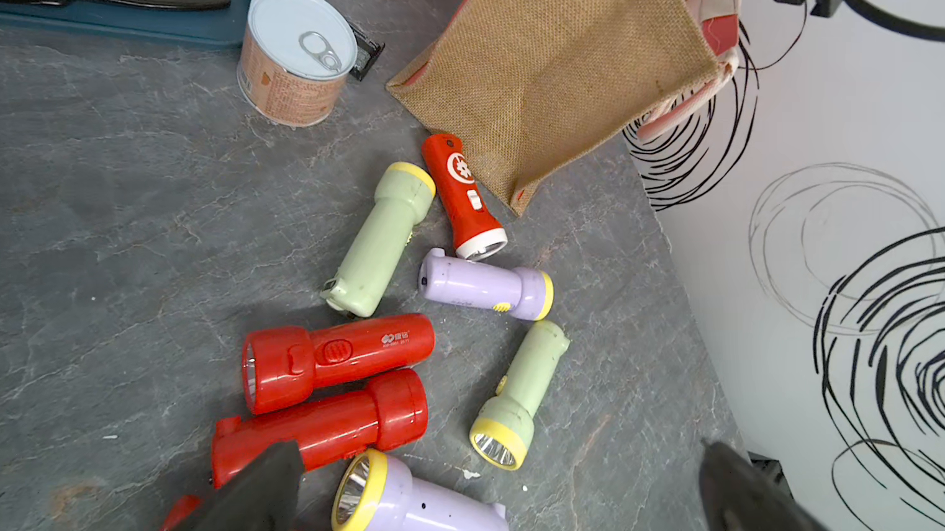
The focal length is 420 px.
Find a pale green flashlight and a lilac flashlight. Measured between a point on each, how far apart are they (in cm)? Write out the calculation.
Pale green flashlight: at (501, 431), depth ≈ 31.0 cm
Lilac flashlight: at (456, 281), depth ≈ 34.1 cm
Gap across the image ≈ 10.7 cm
Depth gap = 34.1 - 31.0 = 3.1 cm
Distance = √(gap across the image² + depth gap²) = √(10.7² + 3.1²) = 11.1 cm
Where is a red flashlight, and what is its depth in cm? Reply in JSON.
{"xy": [377, 415], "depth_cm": 26.7}
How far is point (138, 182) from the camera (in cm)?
26.8
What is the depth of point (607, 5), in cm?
32.0
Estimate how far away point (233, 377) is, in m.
0.261
